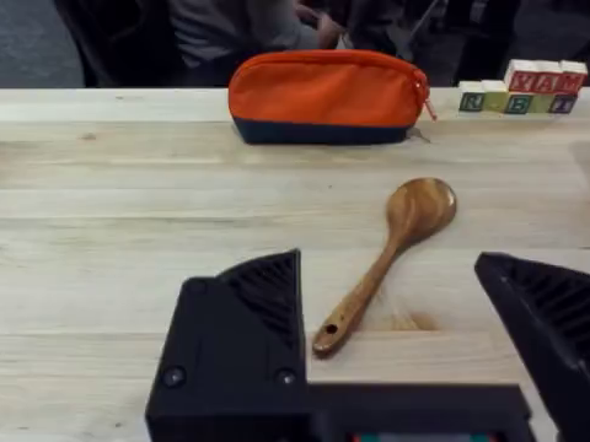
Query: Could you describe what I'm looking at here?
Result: A wooden spoon lies on a pale tabletop, with an orange and dark blue zip pouch behind it and some letter blocks at the far right. Black gripper parts fill the bottom of the view, and part of a person can be seen beyond the table.
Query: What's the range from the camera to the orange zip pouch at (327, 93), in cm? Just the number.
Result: 52.6
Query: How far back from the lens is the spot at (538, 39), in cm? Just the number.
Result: 280.9
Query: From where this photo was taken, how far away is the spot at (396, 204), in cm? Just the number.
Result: 46.3
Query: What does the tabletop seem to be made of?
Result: Light-coloured wood
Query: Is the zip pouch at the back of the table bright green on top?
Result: No, the top of the pouch is orange.
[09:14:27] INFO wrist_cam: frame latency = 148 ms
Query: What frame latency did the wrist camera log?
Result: The logged frame latency was 148 ms.
